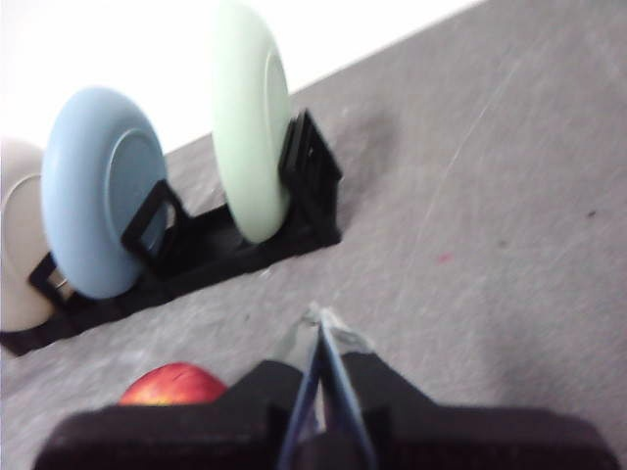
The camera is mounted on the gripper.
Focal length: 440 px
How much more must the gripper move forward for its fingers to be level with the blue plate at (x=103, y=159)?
Roughly 9.4 inches.
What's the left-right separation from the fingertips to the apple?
It's 3.0 inches left.
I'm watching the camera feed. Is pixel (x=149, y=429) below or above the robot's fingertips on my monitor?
Pixel (x=149, y=429) appears below the robot's fingertips in the image.
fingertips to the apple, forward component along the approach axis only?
Roughly 2.9 inches ahead of the tips.
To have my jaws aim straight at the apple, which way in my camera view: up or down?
The gripper should go down.
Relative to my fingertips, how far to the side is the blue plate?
Estimate: 6.9 inches left.
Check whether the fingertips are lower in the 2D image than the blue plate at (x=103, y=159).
Yes.
